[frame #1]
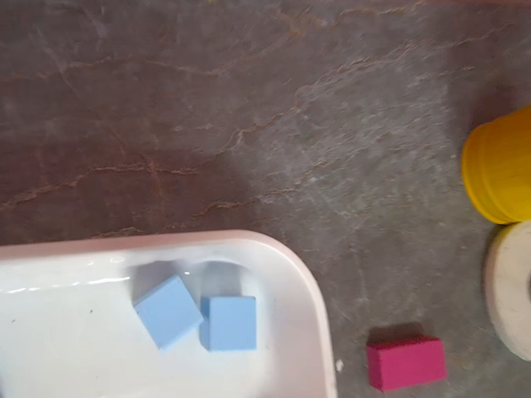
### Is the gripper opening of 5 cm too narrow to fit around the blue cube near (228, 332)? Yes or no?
no

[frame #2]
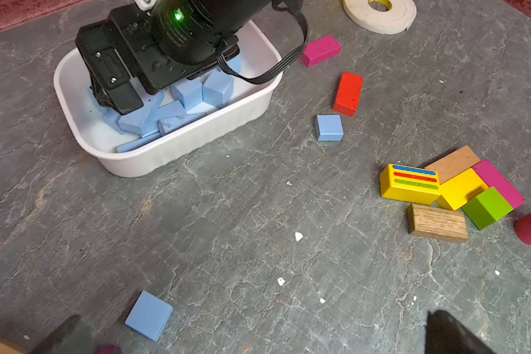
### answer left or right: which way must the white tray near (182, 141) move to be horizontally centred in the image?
right

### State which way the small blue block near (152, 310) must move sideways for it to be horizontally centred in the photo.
right

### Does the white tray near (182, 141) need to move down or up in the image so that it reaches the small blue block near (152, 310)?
down

